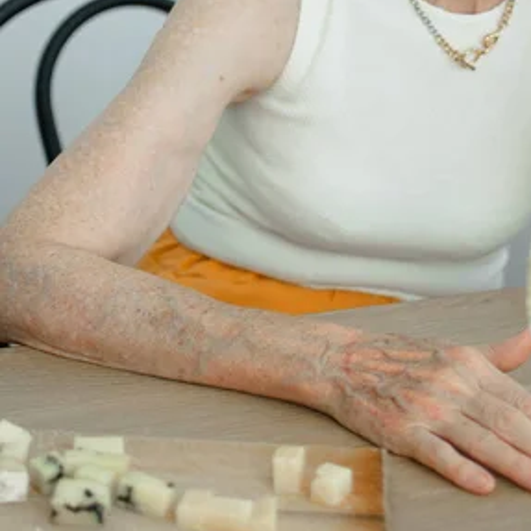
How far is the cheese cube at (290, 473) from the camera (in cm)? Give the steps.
Edge pixels: (288, 445), (288, 495)
Real span ≈ 3.4 cm
Span in pixels = 495 - 445 = 50 px
Focal length ≈ 1560 px
Distance from the camera = focal length · real span / span in pixels = 1560 · 3.4 / 50 = 106.1 cm
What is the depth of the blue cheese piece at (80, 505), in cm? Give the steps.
Edge pixels: (49, 502), (111, 502)
Real span ≈ 4.0 cm
Span in pixels = 111 - 49 = 62 px
Distance from the camera = focal length · real span / span in pixels = 1560 · 4.0 / 62 = 100.6 cm
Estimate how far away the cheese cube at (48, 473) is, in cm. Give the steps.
Edge pixels: (47, 452), (46, 494)
Real span ≈ 2.8 cm
Span in pixels = √((47 - 46)² + (494 - 452)²) = 42 px
Distance from the camera = focal length · real span / span in pixels = 1560 · 2.8 / 42 = 104.0 cm
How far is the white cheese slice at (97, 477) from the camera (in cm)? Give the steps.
Edge pixels: (76, 468), (116, 483)
Real span ≈ 2.9 cm
Span in pixels = √((116 - 76)² + (483 - 468)²) = 43 px
Distance from the camera = focal length · real span / span in pixels = 1560 · 2.9 / 43 = 105.2 cm
